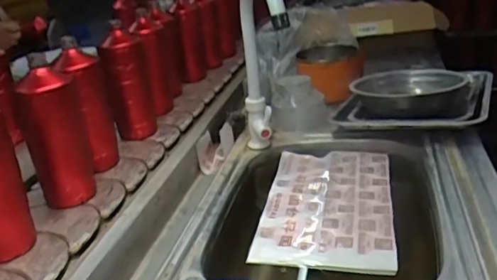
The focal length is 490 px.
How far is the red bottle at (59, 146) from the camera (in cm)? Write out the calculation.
Opposite edges: (37, 67), (74, 206)
Actual span ≈ 20.1 cm
Span in pixels = sqrt((74 - 37)^2 + (206 - 67)^2) = 144 px
Depth = focal length * actual span / span in pixels = 490 * 20.1 / 144 = 68.4 cm
